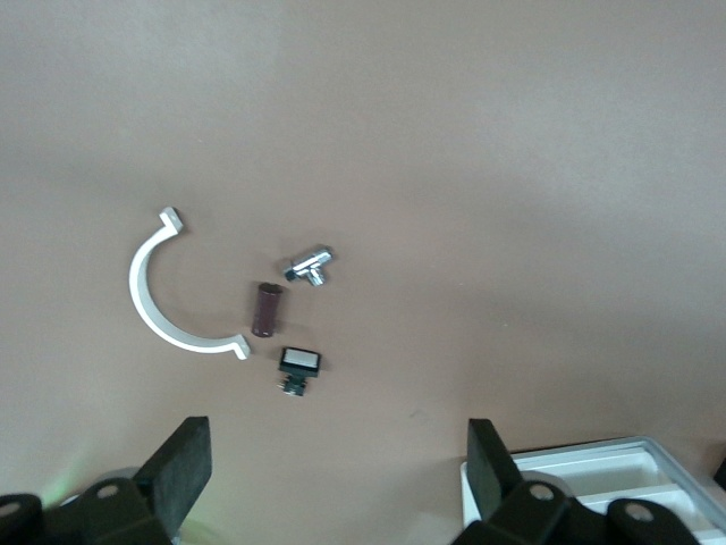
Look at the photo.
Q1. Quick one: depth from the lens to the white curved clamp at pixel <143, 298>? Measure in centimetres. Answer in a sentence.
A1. The camera is 52.0 cm from the white curved clamp at pixel <143, 298>.

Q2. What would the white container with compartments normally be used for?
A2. Holding and sorting small items

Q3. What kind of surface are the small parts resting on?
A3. They are on a plain, smooth, greyish-beige surface.

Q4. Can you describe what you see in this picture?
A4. Past my black gripper fingers, I see a white curved piece, a shiny metal T-shaped fitting, a dark brown cylinder and a small black part with a pale face, with part of a white compartmented tray at the lower right.

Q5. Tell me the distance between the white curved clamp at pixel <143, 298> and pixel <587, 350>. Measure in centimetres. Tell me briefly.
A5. Roughly 57.1 cm in a straight line.

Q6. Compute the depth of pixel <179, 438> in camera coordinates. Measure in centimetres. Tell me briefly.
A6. About 13.2 cm from the camera.

